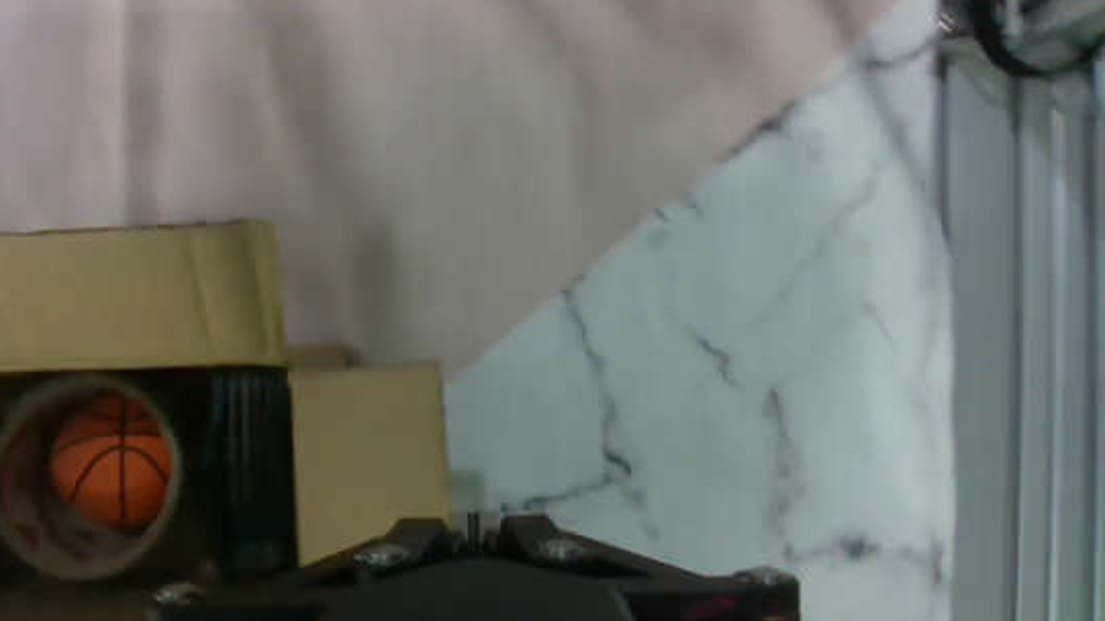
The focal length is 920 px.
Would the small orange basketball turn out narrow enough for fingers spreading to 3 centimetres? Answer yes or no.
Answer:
no
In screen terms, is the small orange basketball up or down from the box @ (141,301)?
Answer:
down
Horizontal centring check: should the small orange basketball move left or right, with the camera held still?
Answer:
right
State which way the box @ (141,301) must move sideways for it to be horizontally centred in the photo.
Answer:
right
